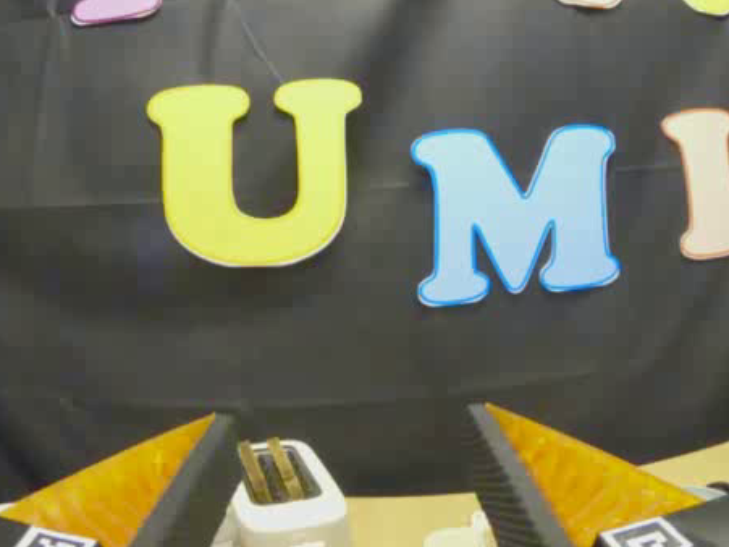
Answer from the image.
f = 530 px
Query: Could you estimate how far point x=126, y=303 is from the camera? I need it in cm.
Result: Its depth is about 84.5 cm.
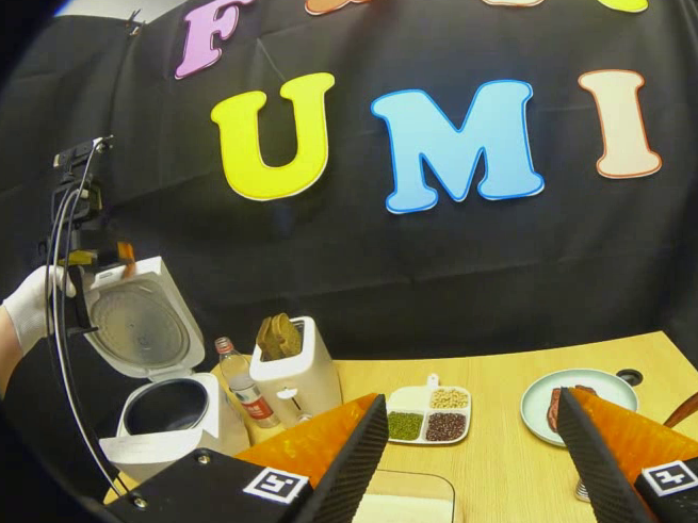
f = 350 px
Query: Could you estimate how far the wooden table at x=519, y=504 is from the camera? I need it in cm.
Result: Its depth is about 30.3 cm.
